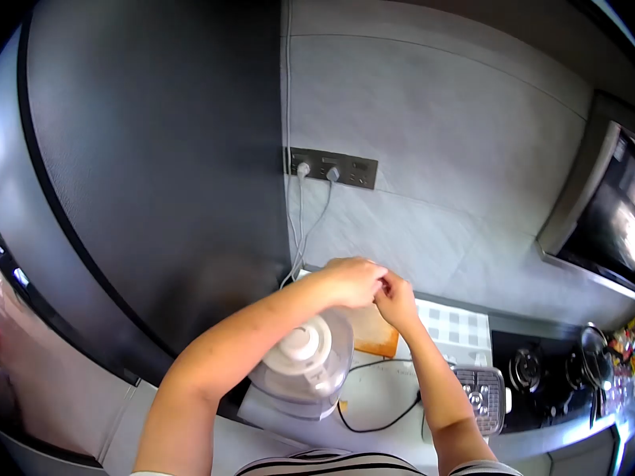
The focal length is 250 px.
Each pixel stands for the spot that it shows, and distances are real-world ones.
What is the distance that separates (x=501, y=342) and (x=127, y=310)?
1137mm

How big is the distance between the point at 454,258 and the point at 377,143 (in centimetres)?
44.8

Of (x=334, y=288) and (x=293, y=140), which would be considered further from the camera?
(x=293, y=140)

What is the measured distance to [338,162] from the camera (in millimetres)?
626

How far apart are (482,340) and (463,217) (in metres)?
0.499

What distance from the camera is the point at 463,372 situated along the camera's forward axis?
1.759ft

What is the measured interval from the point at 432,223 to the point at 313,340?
495 mm

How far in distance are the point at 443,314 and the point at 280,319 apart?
0.774 m

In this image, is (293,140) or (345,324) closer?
(345,324)

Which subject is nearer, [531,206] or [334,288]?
[334,288]

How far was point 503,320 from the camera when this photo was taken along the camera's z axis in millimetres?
735

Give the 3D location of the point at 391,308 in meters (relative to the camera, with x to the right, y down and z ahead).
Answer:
(0.127, 0.120, 0.394)

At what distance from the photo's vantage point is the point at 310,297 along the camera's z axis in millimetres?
286

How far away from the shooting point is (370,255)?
0.813 metres

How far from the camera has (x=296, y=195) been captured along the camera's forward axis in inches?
28.65

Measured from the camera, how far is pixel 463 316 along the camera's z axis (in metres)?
0.795

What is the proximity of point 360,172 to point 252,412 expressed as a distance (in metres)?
0.749

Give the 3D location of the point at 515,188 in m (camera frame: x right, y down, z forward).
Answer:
(0.519, -0.137, 0.478)

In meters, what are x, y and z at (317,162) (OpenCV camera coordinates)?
(0.000, -0.205, 0.646)

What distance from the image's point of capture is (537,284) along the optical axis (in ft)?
2.057

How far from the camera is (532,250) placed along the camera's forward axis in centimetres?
55.7
